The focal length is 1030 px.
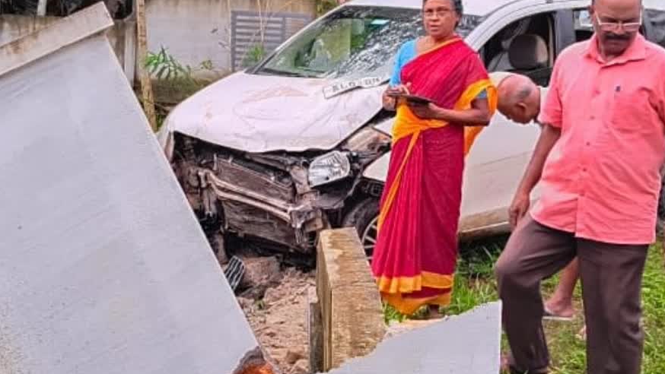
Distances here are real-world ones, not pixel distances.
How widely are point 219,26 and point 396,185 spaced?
6.87 metres

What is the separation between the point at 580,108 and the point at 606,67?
17 cm

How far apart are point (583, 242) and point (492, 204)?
2311mm

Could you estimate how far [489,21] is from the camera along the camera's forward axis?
600cm

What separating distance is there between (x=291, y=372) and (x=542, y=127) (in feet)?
4.59

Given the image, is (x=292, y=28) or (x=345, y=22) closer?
(x=345, y=22)

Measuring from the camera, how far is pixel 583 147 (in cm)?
377

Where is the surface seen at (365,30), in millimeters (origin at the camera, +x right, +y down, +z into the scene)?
(207, -979, 6481)

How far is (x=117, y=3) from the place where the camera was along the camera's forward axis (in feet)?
42.3

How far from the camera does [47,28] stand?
250 centimetres

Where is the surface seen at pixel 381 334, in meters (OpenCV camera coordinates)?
(0.11, 0.34, 2.42)

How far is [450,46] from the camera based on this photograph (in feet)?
15.9

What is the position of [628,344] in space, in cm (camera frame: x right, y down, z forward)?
(107, 57, 380)

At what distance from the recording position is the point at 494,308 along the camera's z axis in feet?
6.71

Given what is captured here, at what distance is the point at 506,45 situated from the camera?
20.1ft

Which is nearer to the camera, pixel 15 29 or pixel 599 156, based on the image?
pixel 599 156

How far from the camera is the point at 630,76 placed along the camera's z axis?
364 cm

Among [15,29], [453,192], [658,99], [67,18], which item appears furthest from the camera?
[15,29]

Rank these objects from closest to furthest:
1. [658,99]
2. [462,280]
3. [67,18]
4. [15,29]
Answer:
[67,18]
[658,99]
[462,280]
[15,29]

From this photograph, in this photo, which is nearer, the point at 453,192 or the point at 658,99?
the point at 658,99

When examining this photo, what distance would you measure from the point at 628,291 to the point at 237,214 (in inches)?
105

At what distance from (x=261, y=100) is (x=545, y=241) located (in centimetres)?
239

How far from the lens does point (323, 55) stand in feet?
21.1
